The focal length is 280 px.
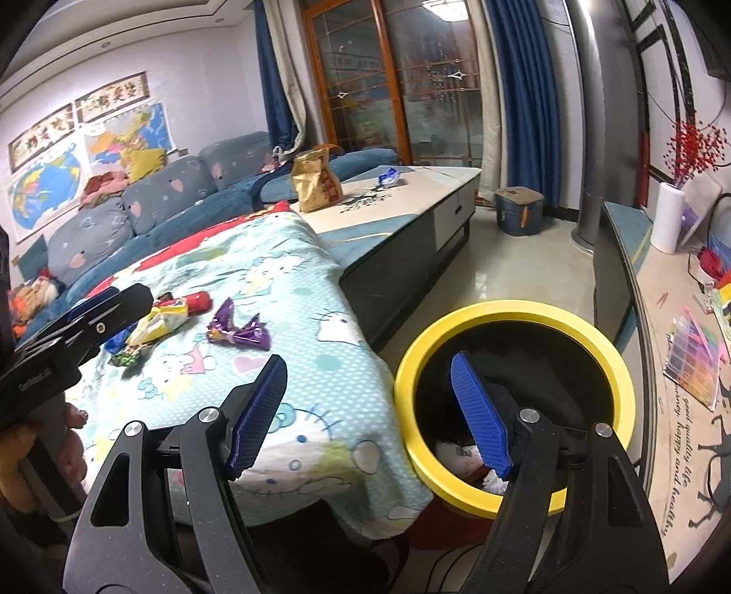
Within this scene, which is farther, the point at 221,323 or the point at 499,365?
the point at 499,365

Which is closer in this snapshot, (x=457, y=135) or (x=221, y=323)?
(x=221, y=323)

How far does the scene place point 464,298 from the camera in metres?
1.160

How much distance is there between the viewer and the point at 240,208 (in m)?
2.070

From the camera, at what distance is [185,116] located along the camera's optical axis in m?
2.205

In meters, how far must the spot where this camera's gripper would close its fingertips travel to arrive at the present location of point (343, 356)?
0.125

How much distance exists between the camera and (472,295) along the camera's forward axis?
1.164 meters

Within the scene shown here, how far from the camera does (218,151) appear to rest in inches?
96.20

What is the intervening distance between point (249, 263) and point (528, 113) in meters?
1.812

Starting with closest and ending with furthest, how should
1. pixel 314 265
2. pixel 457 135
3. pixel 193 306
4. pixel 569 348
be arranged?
pixel 569 348
pixel 193 306
pixel 314 265
pixel 457 135

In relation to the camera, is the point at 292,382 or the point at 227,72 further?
the point at 227,72

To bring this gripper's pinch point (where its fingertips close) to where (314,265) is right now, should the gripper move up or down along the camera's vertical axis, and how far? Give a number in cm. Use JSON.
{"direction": "up", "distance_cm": 7.4}

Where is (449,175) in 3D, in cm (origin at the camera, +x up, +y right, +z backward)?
(58.4, 42.7, -129.8)

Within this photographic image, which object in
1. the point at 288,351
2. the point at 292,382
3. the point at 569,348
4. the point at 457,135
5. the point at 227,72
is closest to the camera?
the point at 292,382

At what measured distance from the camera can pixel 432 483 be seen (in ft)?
0.596

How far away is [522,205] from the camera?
4.585 feet

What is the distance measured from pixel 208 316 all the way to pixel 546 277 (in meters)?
1.373

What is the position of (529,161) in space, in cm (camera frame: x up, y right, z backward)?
(84.3, 106.9, -147.2)

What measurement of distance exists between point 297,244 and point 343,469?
0.355 meters

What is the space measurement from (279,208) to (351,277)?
0.263 meters

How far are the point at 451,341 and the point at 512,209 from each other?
146.2 cm

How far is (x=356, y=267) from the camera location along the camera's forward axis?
70.5cm

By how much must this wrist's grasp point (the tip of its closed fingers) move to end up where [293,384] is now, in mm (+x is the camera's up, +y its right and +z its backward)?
(-42, -62, -93)

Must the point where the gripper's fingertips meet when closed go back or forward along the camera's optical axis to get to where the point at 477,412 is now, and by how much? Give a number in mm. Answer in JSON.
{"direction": "back", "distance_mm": 47}

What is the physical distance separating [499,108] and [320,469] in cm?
201.8

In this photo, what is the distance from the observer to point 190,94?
2.135 metres

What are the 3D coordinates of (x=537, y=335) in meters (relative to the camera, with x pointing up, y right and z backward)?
(-0.058, 0.227, -0.320)
